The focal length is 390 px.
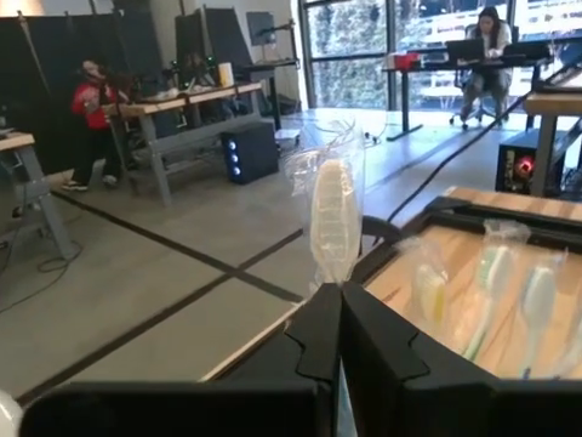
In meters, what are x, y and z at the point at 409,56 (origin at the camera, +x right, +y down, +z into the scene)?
(1.185, -1.621, 3.888)

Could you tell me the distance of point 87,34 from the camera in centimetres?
415.9

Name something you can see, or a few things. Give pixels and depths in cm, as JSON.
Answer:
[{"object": "wrapped toothbrush", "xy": [334, 219], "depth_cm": 11.3}]

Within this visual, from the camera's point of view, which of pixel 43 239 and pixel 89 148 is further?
pixel 89 148

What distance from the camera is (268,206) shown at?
10.347 ft

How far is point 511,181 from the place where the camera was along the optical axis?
2.129m

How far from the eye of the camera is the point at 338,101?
5298 mm

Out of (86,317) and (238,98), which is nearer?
(86,317)

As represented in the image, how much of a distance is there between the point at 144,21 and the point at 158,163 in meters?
1.885

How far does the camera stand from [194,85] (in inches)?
140.18

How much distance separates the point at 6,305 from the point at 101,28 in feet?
10.483

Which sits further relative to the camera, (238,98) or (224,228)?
(238,98)

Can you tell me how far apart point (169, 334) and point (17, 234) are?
2038mm

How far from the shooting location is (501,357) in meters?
0.378

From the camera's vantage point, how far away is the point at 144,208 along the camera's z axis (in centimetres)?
352.5

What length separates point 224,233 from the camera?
110.46 inches

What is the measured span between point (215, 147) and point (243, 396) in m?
4.022

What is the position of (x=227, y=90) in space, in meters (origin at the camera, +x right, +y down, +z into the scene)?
(-0.558, -1.127, 3.488)
